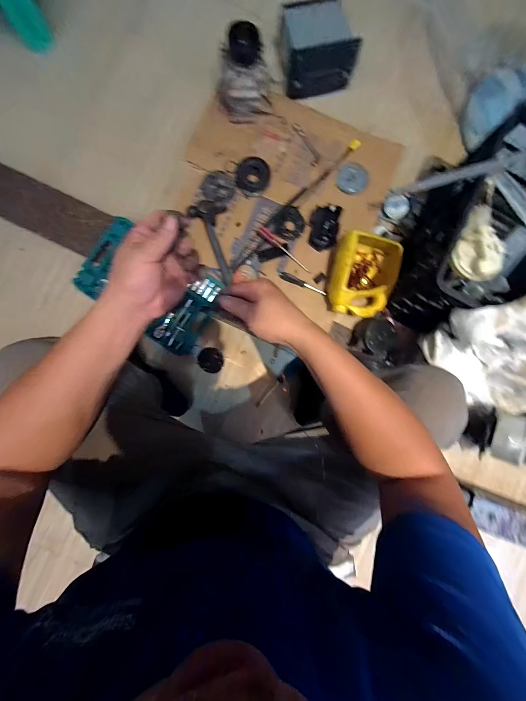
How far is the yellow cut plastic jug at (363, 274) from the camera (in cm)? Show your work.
Endpoints: (372, 234), (352, 316)
Physical size ~ 24.5 cm
Size in pixels = sqrt((372 - 352)**2 + (316 - 234)**2) = 84 px
Focal length ~ 270 px
Depth = focal length * physical size / size in pixels = 270 * 24.5 / 84 = 78.8 cm
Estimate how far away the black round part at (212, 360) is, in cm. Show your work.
Endpoints: (197, 360), (224, 360)
Physical size ~ 8.2 cm
Size in pixels = 224 - 197 = 27 px
Depth = focal length * physical size / size in pixels = 270 * 8.2 / 27 = 82.0 cm
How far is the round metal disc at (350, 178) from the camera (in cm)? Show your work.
Endpoints: (335, 178), (369, 178)
Physical size ~ 10.9 cm
Size in pixels = 369 - 335 = 34 px
Depth = focal length * physical size / size in pixels = 270 * 10.9 / 34 = 86.6 cm
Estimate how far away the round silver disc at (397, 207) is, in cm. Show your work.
Endpoints: (381, 208), (409, 208)
Physical size ~ 8.7 cm
Size in pixels = 409 - 381 = 28 px
Depth = focal length * physical size / size in pixels = 270 * 8.7 / 28 = 83.9 cm
